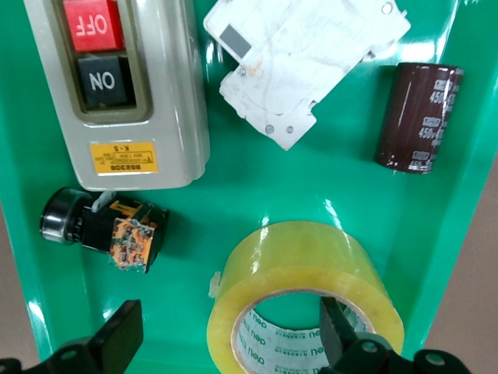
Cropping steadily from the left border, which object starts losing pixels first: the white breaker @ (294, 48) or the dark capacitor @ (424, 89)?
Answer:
The white breaker.
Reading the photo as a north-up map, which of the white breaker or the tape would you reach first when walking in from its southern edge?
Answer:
The tape.
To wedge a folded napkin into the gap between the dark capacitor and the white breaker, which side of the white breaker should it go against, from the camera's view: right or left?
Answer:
Right.
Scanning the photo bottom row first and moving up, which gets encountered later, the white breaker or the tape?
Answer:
The white breaker.
